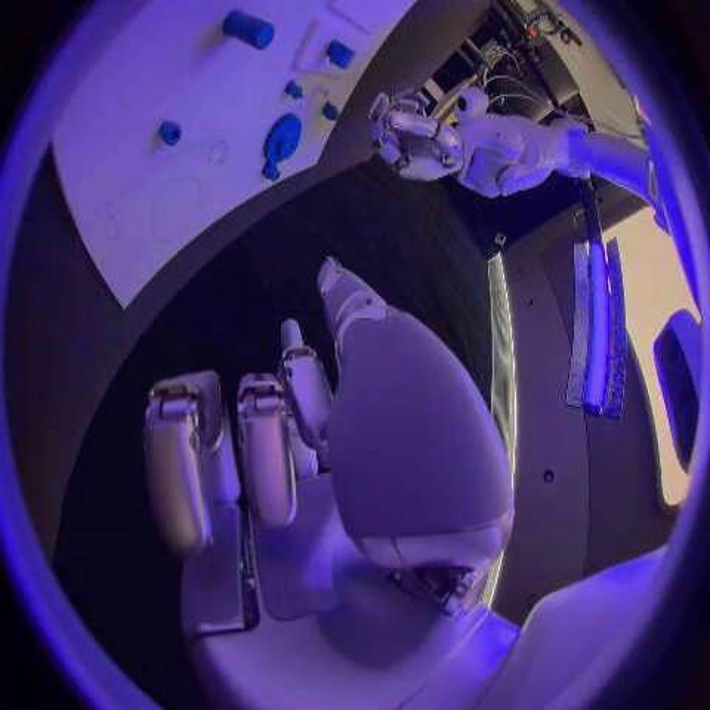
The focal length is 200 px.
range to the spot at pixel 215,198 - 18 cm
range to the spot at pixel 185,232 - 17 cm
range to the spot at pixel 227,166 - 16 cm
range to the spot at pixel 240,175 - 19 cm
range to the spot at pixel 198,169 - 13 cm
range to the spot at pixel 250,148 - 17 cm
